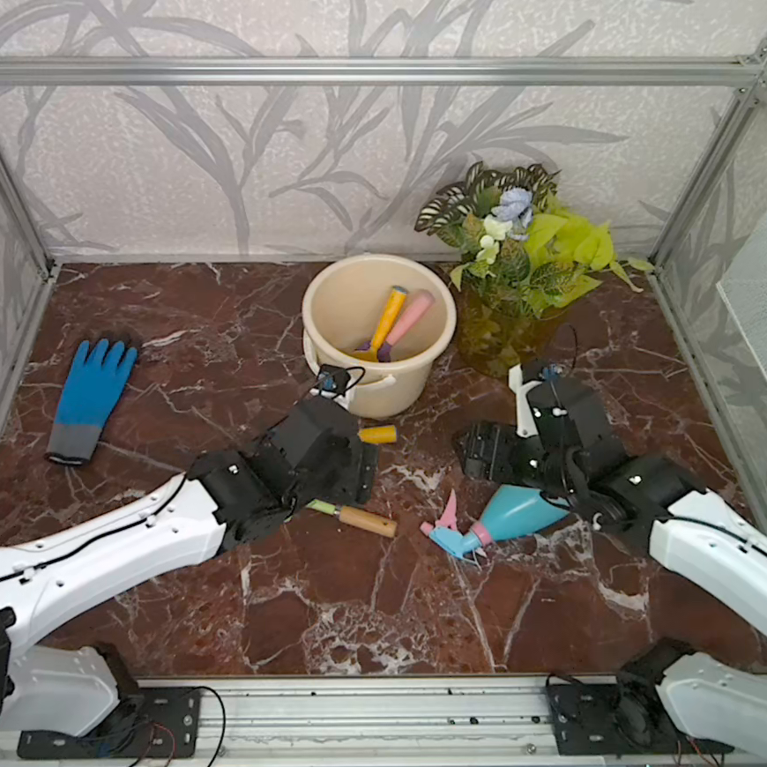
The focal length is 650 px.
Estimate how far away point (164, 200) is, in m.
1.175
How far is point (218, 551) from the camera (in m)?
0.559
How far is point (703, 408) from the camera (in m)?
1.055
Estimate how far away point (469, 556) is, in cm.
87.0
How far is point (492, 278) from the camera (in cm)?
93.9
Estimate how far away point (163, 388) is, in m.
1.052
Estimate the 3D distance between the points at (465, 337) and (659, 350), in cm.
34.1
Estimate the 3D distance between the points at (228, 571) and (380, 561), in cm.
20.3
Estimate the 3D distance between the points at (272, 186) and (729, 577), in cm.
88.0
